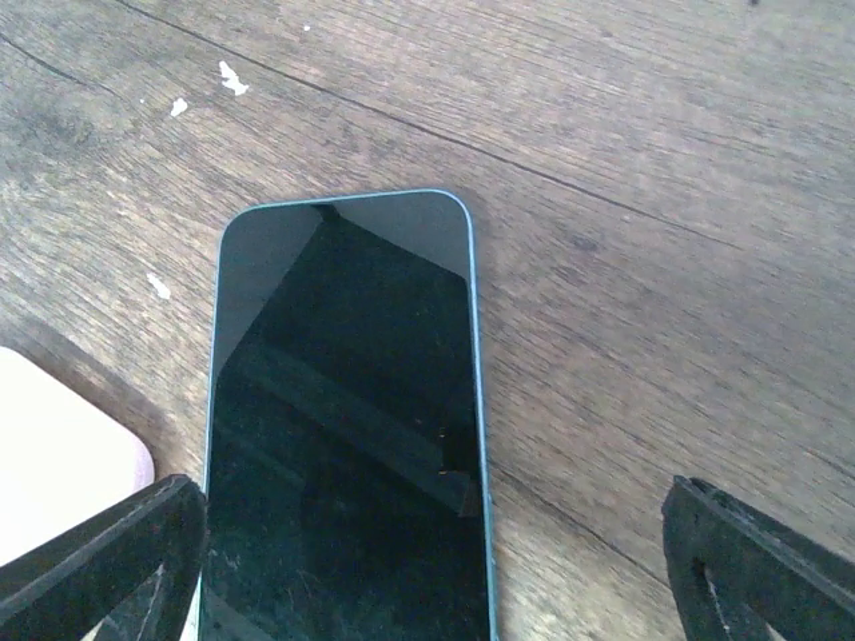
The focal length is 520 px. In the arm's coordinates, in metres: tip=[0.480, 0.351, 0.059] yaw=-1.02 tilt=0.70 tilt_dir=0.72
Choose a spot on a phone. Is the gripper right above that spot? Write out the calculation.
Phone: at (345, 466)
Where the gripper would land: (449, 496)
Error right in the picture ≈ -0.025 m
Error up in the picture ≈ 0.006 m
Picture right, in the arm's axes = (cos(yaw), sin(yaw)) = (cos(-1.02), sin(-1.02)) = (0.523, -0.852)
Picture up, in the arm's axes = (-sin(yaw), cos(yaw)) = (0.852, 0.523)
Move = error right · picture right + error up · picture up = -0.025 · (0.523, -0.852) + 0.006 · (0.852, 0.523) = (-0.008, 0.024) m
Target = tip + move = (0.480, 0.351) + (-0.008, 0.024) = (0.472, 0.375) m
Distance to move = √((-0.008)² + 0.024²) = 0.025 m
Lined up (within 0.02 m)? 0.025 ≥ 0.02, so no
